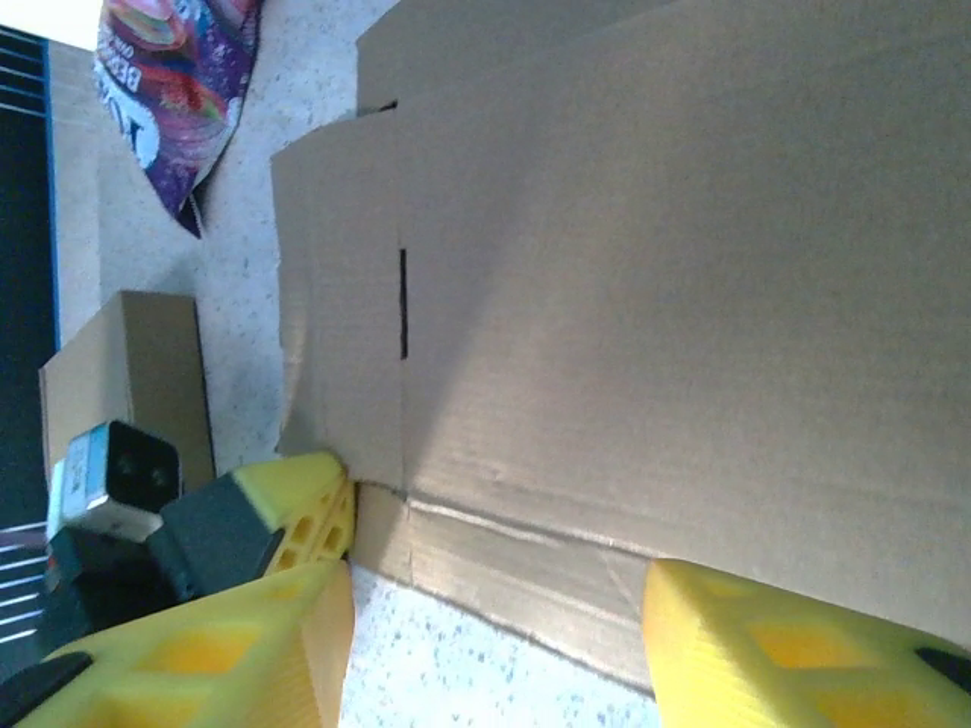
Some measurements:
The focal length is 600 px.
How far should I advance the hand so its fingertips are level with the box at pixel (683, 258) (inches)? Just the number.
3.1
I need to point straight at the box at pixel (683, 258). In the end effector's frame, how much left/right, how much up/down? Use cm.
4.8 to the right / 3.1 up
